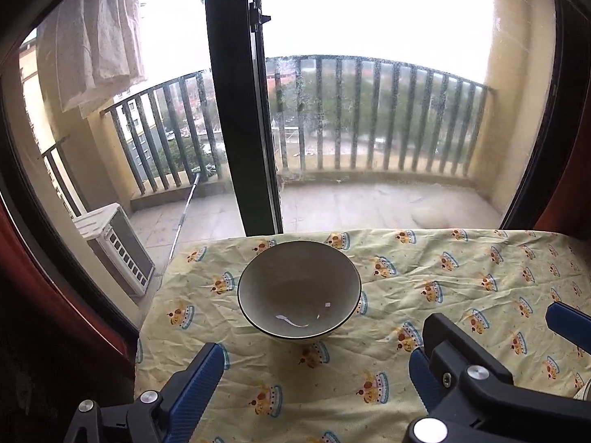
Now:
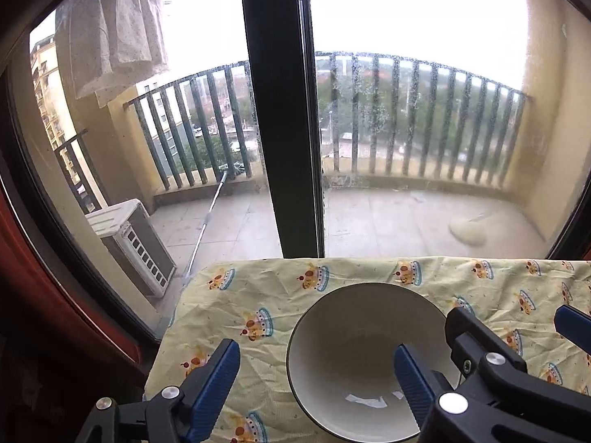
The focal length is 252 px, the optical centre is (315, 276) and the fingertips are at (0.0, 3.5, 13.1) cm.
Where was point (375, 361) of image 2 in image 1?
[307, 297]
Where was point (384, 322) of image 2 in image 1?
[310, 270]
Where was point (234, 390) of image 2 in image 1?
[206, 330]
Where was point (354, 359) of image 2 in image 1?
[291, 297]
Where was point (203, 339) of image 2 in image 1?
[183, 296]
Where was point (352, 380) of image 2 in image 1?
[289, 312]
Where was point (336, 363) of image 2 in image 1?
[277, 300]
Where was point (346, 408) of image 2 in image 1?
[286, 333]
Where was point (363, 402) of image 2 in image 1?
[295, 324]
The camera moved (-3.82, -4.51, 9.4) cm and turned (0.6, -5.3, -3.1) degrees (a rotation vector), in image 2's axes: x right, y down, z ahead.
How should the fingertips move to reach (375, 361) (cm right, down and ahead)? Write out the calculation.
Same point in image 1: (307, 297)
Lens distortion: too large to triangulate
Depth ≈ 20.5 cm
Right of the camera ≈ 5.3 cm
Down from the camera ≈ 7.3 cm
Offset = (right, down, depth) − fingertips = (5.3, 7.3, 20.5) − (0.0, 3.5, 13.1) = (5.3, 3.8, 7.4) cm
Between the fingers? no
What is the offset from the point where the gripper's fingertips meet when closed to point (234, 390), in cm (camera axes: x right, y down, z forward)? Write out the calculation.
Same point in image 1: (206, 330)
Lens distortion: too large to triangulate
Depth ≈ 21.4 cm
Right of the camera ≈ -7.7 cm
Down from the camera ≈ 10.9 cm
Offset = (right, down, depth) − fingertips = (-7.7, 10.9, 21.4) − (0.0, 3.5, 13.1) = (-7.7, 7.4, 8.3) cm
Between the fingers? no
